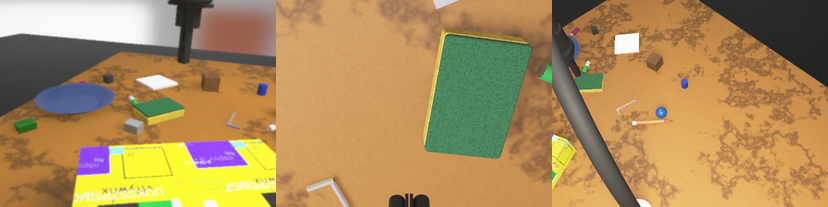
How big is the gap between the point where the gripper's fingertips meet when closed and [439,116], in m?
0.11

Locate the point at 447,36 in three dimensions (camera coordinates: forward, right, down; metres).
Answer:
(0.253, 0.024, -0.048)

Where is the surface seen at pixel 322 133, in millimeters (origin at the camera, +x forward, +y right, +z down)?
(311, -81, 27)

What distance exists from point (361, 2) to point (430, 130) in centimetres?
11.3

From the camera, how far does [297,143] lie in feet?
1.03

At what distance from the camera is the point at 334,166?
1.072ft

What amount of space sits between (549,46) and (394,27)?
0.408ft

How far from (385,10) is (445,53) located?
0.06 metres

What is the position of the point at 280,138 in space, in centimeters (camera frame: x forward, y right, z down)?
(31.2, -11.9, 3.1)

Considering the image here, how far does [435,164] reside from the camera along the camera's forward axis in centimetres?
33.0

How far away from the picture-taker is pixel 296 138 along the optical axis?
312mm

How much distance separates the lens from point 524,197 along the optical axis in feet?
1.15

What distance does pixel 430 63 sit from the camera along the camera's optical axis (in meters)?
0.29

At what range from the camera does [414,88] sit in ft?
0.97

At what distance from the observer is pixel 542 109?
309 mm

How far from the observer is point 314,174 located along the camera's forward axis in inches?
12.99

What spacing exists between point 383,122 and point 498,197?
0.457 ft

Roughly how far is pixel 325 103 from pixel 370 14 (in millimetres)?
85

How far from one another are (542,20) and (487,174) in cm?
14.8
